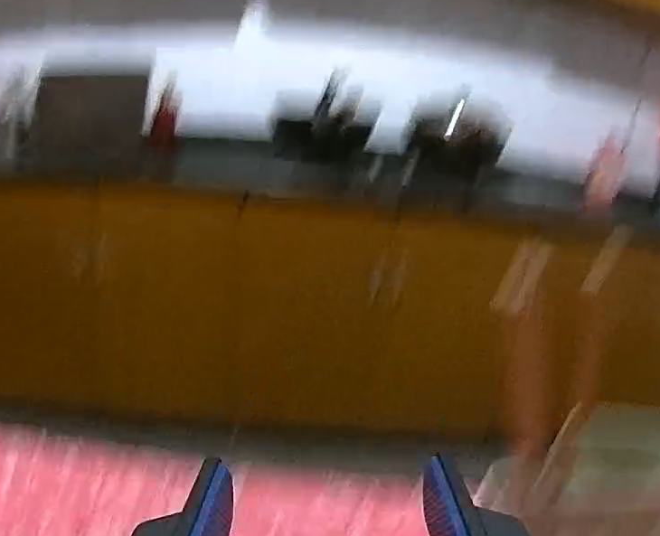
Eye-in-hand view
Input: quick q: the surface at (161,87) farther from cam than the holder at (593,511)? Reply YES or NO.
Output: YES
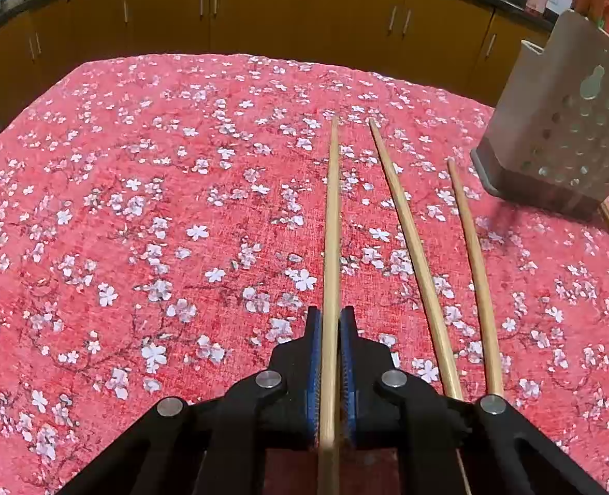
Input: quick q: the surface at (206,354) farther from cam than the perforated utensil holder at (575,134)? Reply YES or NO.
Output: NO
